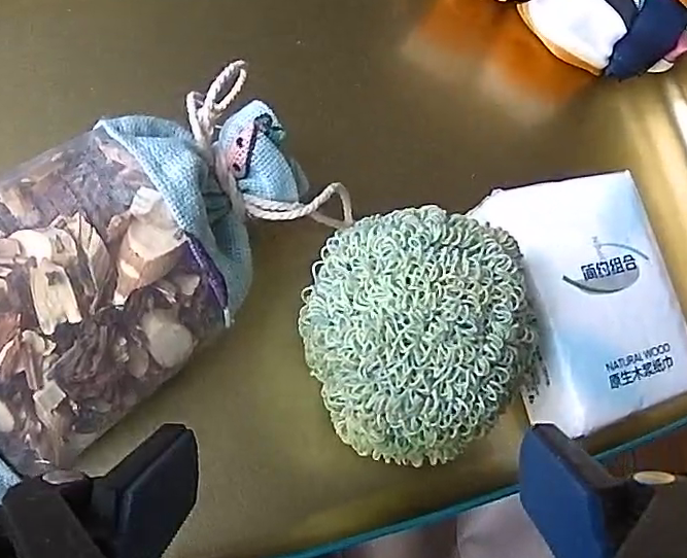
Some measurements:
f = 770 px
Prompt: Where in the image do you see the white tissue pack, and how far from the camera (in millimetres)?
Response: x=616, y=302, 213 millimetres

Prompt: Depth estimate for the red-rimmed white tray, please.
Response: not visible

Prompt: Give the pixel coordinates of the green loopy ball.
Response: x=420, y=322

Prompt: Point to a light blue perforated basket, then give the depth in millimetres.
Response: not found

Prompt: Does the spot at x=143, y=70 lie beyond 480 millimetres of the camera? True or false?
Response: false

